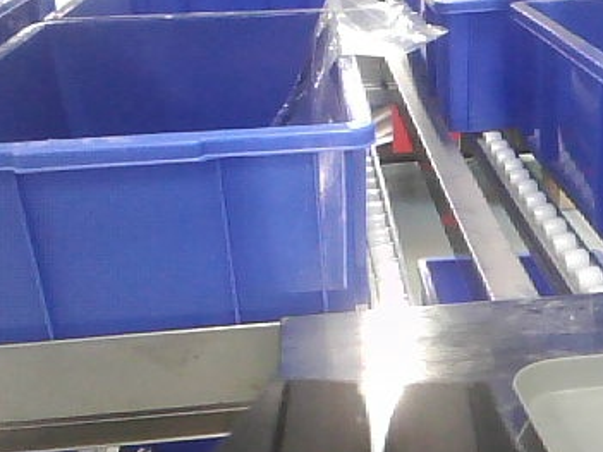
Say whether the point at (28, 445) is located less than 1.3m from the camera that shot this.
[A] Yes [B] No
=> A
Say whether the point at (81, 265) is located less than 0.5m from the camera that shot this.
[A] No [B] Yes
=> A
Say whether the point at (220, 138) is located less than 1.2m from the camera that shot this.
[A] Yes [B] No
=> A
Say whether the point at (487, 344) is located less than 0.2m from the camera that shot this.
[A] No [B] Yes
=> A
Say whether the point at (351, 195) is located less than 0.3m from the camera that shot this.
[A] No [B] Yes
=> A
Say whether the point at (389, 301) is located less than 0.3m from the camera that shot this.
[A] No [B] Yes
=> A
